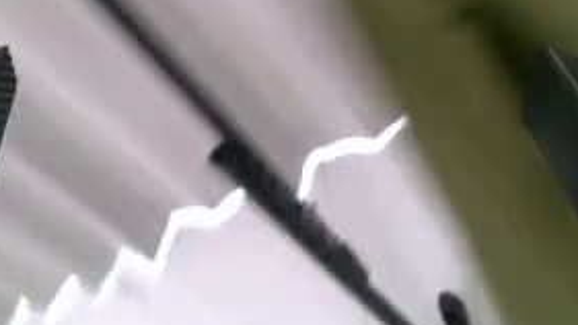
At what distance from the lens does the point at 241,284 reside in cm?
145.7

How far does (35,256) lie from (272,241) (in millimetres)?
560

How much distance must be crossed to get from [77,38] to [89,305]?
2.484ft

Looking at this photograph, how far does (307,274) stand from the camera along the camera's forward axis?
139.2 centimetres

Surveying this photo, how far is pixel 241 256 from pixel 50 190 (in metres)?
0.438

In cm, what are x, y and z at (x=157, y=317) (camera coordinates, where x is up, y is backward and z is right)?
(-34.4, -152.1, -29.7)

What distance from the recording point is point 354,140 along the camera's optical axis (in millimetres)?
1509

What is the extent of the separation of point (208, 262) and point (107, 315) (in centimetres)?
28.8

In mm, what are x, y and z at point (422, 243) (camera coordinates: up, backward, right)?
(-147, -1305, 244)

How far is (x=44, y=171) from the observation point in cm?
136.2

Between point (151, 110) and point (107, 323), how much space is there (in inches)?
22.26

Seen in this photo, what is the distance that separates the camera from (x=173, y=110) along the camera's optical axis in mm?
1323

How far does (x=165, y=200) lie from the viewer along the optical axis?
1533 millimetres

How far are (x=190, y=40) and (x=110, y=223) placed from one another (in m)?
0.526

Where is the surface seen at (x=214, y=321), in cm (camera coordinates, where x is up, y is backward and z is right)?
(-32.9, -143.6, -15.8)

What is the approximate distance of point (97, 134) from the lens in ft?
4.412

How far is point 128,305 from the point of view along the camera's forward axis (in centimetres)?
158.2

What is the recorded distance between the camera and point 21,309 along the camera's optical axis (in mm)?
1687
